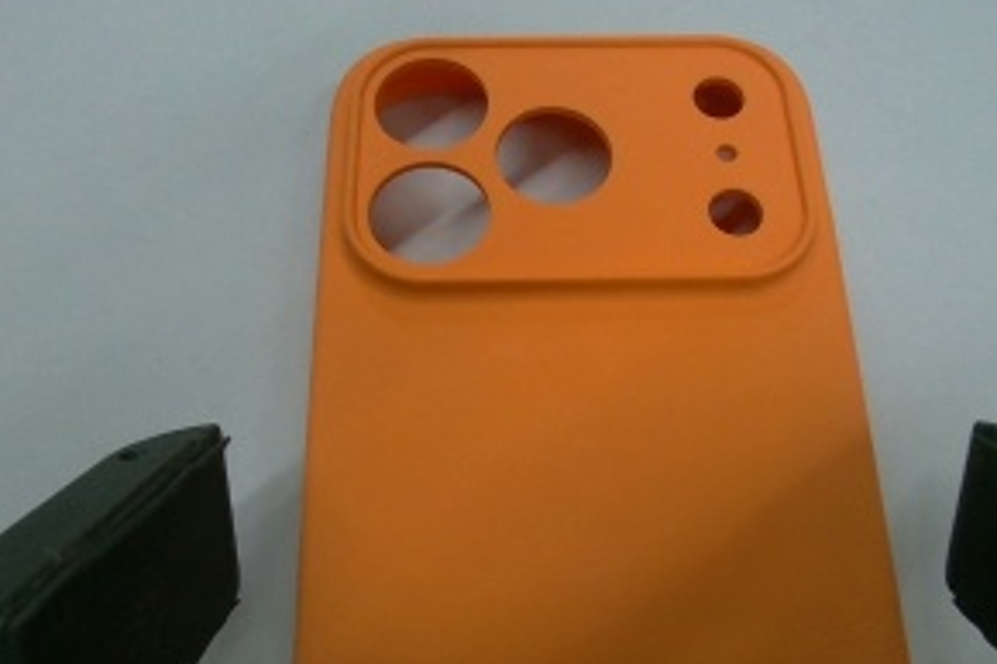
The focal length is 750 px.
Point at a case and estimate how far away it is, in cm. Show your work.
Position in the image: (593, 493)
Edges: (311, 428), (868, 428)
Size in the image = 868 - 311 = 557 px
Actual size ≈ 7.5 cm
Distance = focal length × actual size / size in the image = 750 × 7.5 / 557 = 10.1 cm
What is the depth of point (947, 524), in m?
0.107
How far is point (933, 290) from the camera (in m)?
0.119
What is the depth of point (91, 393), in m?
0.111
